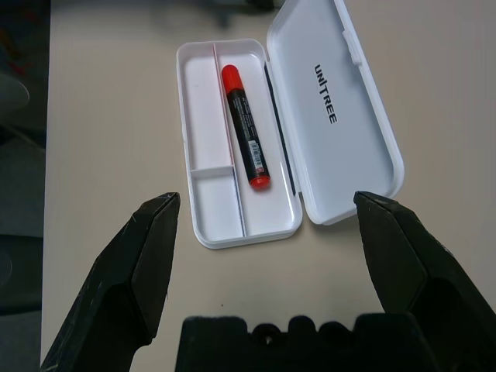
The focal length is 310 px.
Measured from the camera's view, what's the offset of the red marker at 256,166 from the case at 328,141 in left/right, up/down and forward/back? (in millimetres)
51 to the left; 17 down; 24 forward
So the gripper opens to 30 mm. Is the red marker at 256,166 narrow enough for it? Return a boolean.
True
